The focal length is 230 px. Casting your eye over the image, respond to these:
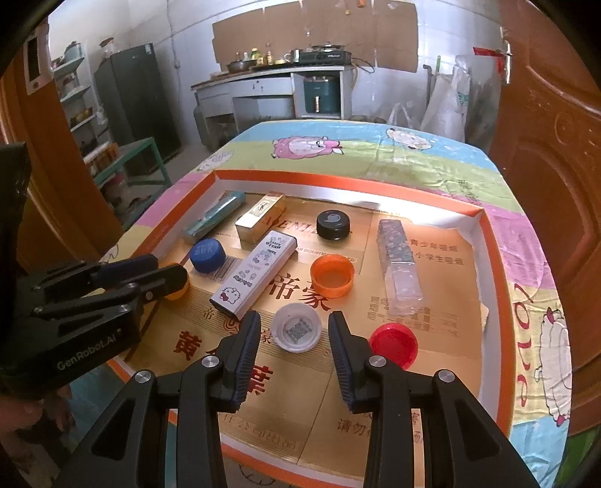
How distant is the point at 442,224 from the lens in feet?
0.63

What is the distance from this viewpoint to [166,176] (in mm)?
1373

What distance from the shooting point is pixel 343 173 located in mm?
278

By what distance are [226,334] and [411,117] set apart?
1.30m

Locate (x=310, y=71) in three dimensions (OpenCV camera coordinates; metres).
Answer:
(0.093, -1.199, 1.137)

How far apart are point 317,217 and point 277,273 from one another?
0.211 ft

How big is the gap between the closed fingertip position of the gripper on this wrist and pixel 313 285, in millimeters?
36

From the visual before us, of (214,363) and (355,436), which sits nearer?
(214,363)

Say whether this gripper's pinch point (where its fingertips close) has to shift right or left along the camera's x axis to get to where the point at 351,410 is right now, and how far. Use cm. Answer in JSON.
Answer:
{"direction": "right", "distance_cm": 1.8}

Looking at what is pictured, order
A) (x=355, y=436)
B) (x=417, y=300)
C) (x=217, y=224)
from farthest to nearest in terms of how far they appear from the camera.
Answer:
(x=217, y=224) > (x=417, y=300) > (x=355, y=436)

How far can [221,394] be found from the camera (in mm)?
65

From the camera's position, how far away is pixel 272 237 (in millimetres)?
184

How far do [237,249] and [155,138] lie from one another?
263.6cm

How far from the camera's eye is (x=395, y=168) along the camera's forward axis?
27.9 centimetres

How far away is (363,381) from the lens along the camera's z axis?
0.235ft

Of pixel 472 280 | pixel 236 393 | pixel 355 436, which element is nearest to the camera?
pixel 236 393

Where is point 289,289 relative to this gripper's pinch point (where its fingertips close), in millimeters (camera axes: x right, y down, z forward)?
(-6, -14, 35)

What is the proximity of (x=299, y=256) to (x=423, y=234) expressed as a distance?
115 mm

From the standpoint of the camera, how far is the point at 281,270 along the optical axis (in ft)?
0.58

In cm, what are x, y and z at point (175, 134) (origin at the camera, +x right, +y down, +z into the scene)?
(-142.6, -144.1, 218.5)

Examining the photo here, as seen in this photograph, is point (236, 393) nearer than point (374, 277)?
Yes

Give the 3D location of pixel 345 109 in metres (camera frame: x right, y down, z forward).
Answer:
(0.336, -1.013, 1.337)

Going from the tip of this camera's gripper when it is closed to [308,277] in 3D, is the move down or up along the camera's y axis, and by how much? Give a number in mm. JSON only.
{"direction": "up", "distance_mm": 21}

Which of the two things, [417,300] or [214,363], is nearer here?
[214,363]

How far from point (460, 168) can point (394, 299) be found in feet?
0.99

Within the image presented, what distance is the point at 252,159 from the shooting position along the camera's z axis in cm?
34.0

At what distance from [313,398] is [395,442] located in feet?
0.28
